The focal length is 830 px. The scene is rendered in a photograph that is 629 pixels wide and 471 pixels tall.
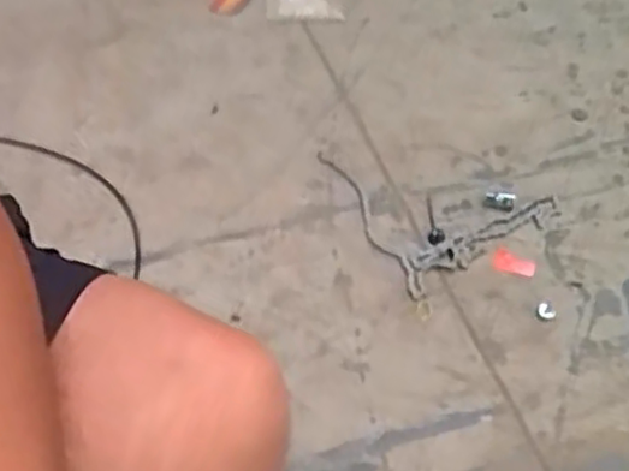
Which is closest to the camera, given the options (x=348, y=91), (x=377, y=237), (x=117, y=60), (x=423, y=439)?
(x=423, y=439)

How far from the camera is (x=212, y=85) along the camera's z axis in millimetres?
1168

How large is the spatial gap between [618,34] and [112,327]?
3.264 ft

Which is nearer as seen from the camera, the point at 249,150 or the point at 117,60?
the point at 249,150

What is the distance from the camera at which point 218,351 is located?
34.6cm

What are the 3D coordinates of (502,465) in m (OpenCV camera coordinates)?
(0.192, 0.236, 0.833)

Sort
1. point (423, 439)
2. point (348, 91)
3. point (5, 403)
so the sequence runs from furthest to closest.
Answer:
point (348, 91) → point (423, 439) → point (5, 403)

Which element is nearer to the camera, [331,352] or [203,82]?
[331,352]

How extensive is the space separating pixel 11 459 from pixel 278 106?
90.8cm

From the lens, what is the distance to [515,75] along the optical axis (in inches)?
44.39

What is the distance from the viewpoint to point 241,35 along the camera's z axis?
122.1 cm

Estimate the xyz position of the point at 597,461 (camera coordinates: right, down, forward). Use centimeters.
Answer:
(28.9, 23.3, 82.2)

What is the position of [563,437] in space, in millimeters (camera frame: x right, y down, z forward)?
(260, 212, 843)

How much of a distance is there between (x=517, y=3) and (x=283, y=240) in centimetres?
48.1

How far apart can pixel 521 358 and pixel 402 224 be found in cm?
22.7

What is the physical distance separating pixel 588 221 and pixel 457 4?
15.59 inches

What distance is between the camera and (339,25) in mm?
1204

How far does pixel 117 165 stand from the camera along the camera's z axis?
1132 mm

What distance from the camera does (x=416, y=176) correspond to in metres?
1.061

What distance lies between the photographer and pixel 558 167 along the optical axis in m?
1.036

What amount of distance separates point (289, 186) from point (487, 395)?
37.7 centimetres

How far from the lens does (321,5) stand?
1212 mm
